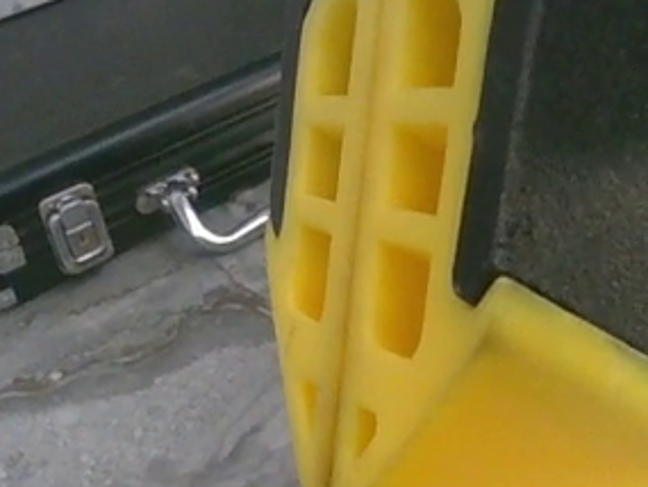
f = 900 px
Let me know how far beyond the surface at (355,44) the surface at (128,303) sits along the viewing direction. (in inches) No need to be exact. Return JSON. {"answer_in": 13}
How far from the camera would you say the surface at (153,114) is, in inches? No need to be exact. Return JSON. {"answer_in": 17}
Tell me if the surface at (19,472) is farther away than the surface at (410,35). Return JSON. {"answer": true}
